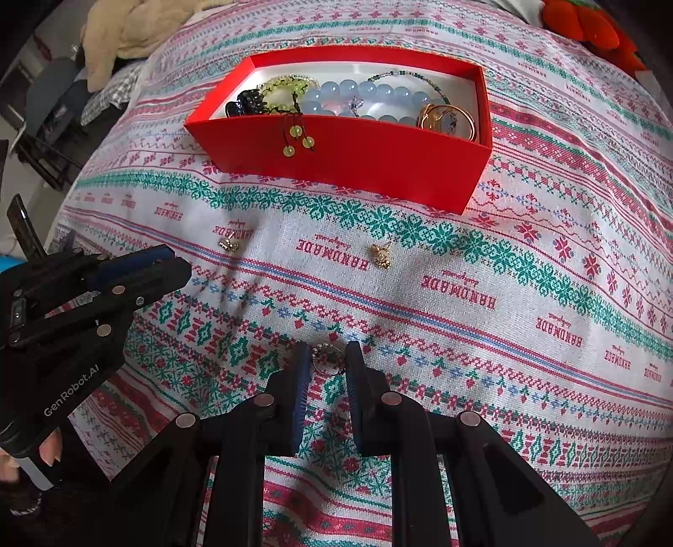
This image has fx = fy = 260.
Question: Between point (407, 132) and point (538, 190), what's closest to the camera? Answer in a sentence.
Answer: I'd say point (407, 132).

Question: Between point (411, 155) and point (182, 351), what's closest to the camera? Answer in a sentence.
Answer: I'd say point (411, 155).

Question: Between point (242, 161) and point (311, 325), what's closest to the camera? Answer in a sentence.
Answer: I'd say point (311, 325).

